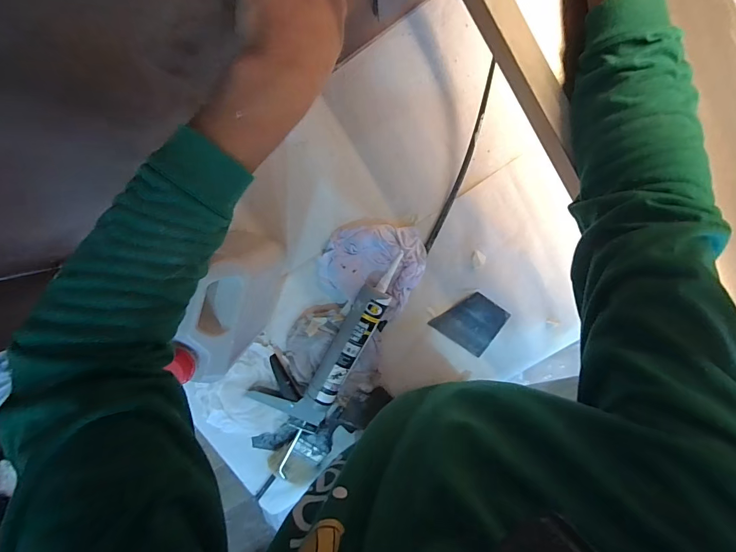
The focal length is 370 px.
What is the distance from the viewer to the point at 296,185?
24.17 inches

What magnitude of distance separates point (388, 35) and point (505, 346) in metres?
0.55

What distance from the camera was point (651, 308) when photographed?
0.26 m

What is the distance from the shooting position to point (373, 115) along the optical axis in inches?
23.87

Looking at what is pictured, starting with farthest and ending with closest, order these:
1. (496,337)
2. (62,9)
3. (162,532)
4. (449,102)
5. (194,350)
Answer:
(496,337), (449,102), (194,350), (62,9), (162,532)

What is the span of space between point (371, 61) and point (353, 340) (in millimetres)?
445

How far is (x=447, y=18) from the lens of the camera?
0.57 m

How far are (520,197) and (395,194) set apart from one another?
0.688 feet

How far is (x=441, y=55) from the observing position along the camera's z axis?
585mm

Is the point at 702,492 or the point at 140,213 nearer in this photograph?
the point at 702,492

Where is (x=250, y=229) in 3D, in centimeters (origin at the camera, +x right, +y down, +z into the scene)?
(-19.7, -7.7, 62.1)

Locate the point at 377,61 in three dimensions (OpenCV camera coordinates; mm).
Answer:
(15, -337, 584)

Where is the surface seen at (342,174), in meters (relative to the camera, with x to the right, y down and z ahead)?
(-0.043, -0.170, 0.622)

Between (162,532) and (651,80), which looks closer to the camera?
(162,532)

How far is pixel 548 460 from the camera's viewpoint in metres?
0.25

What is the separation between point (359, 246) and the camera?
624mm

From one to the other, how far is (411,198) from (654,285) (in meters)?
0.41

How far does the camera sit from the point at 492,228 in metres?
0.64

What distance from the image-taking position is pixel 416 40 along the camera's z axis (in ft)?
1.89

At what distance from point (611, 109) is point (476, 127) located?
0.879ft

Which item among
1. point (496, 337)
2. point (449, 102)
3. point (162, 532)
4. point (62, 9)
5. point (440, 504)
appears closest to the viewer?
point (162, 532)

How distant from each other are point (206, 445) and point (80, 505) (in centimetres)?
52.5

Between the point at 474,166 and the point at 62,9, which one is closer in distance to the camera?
the point at 62,9
